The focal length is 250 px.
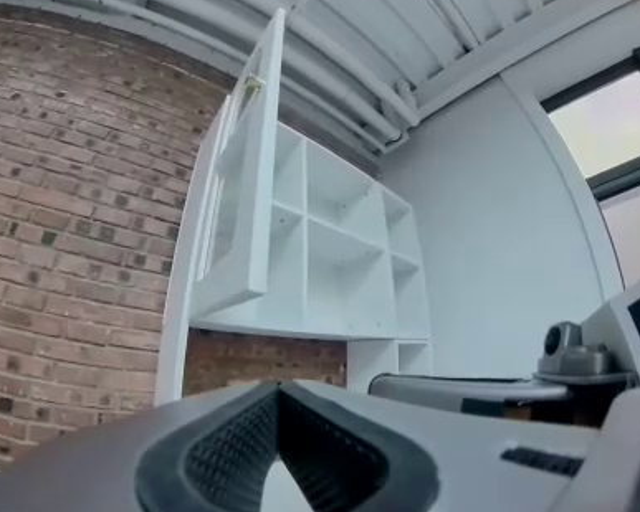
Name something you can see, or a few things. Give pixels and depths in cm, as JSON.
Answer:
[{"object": "door", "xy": [247, 199], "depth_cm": 24.5}]

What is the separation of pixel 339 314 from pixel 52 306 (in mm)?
1000

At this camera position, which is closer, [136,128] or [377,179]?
[136,128]

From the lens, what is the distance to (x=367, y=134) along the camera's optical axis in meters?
1.567

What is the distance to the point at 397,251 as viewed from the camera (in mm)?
1228

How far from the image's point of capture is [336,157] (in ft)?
3.053

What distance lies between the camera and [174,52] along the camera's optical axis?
3.004 ft

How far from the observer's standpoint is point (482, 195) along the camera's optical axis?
1316 millimetres

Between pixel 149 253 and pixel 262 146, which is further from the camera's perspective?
pixel 149 253

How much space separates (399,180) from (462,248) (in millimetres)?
706

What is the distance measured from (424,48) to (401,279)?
1523 millimetres

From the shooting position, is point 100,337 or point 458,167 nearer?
point 100,337

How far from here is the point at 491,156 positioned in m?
1.306

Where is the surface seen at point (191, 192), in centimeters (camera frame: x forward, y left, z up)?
(67.5, 38.3, 19.7)

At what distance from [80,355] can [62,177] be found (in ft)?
1.774

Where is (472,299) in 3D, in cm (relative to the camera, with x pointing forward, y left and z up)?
(123.3, -80.3, -22.3)

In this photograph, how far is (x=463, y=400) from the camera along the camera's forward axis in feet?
0.277

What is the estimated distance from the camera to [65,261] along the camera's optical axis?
1.543 feet
